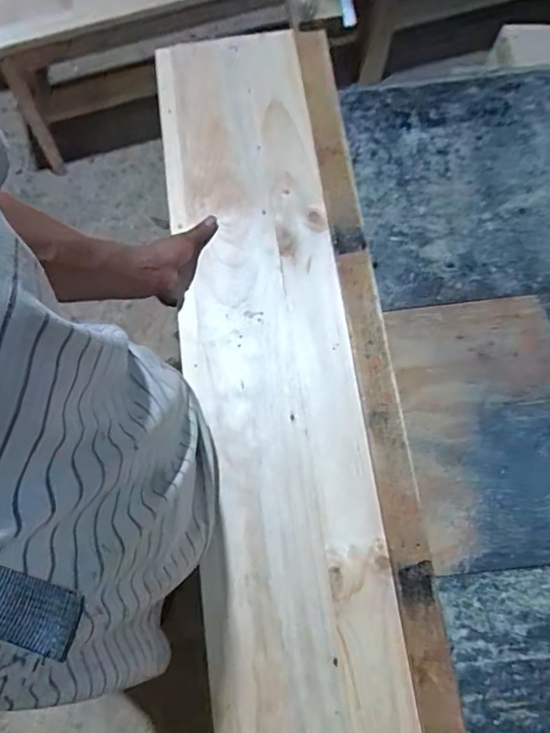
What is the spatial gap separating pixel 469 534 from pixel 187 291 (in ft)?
1.57

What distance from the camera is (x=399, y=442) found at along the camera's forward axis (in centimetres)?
61.7

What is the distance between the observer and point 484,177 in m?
0.80

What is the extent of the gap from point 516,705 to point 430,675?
11.2 cm

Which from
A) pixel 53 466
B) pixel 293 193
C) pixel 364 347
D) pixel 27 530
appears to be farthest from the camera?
pixel 293 193

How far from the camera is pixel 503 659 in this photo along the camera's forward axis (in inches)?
21.64

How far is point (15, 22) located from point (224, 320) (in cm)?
130.5

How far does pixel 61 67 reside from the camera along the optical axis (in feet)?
5.48

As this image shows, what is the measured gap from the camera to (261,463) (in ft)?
2.00

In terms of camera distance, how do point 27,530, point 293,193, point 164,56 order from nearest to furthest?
1. point 27,530
2. point 293,193
3. point 164,56

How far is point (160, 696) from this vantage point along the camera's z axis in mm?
1180

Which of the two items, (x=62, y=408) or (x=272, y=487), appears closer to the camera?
(x=62, y=408)

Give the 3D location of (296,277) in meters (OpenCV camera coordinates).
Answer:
(0.026, -0.112, 0.709)

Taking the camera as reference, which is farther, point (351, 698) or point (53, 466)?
point (351, 698)

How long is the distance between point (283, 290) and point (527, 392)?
33.9cm

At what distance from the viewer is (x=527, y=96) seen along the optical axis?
2.750ft

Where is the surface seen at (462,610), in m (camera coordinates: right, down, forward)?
(0.216, 0.289, 0.570)

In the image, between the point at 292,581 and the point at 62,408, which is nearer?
the point at 62,408

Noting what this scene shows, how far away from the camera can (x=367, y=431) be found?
0.62 metres

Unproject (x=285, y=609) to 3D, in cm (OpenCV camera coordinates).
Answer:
(1.1, 28.6, 55.1)

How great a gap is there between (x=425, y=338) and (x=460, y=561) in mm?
290

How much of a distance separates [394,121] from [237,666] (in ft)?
2.61

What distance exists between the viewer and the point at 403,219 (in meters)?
0.77
